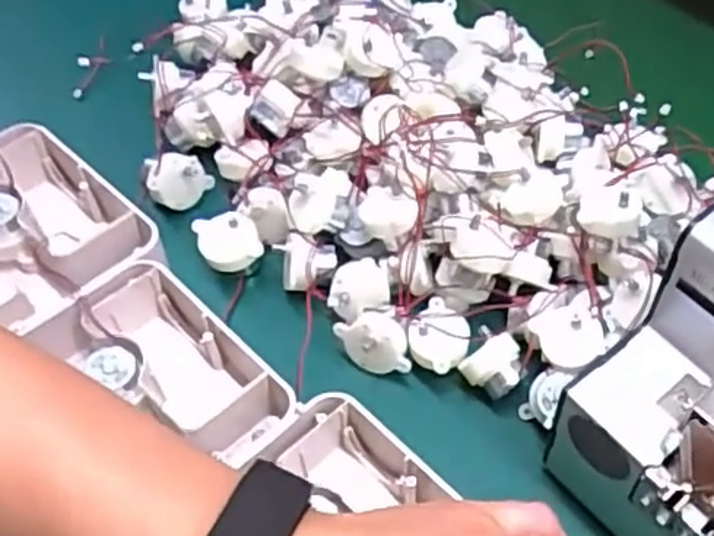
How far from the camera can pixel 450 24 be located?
56.6 centimetres

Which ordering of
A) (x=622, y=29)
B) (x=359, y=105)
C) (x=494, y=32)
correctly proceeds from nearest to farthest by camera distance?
(x=359, y=105) < (x=494, y=32) < (x=622, y=29)

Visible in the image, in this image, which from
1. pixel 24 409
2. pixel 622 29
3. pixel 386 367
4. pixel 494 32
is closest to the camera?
pixel 24 409

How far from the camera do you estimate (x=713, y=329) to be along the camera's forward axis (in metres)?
0.35

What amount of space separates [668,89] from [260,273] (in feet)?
1.50

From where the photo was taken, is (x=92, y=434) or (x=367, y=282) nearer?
(x=92, y=434)

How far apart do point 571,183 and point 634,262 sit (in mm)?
63

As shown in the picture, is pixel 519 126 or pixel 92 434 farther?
pixel 519 126

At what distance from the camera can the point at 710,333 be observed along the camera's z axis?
347 mm

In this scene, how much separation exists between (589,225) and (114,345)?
0.24 metres

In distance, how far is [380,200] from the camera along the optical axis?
0.47 meters

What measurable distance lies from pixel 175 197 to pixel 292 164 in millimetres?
71

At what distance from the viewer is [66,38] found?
0.67 metres

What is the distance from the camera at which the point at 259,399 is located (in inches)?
16.30

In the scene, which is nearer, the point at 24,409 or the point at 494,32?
the point at 24,409

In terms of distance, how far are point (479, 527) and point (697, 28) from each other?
56.4 cm

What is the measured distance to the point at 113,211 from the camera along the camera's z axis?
494mm

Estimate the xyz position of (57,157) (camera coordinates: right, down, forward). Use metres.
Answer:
(-0.168, -0.063, 0.514)

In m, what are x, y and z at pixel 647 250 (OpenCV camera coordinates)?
(0.152, -0.009, 0.420)

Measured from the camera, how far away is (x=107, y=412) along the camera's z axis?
0.994ft

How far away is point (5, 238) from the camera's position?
19.15 inches

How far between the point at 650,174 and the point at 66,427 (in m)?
0.33

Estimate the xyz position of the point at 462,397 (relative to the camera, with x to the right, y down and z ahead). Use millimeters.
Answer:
(56, 69, 438)
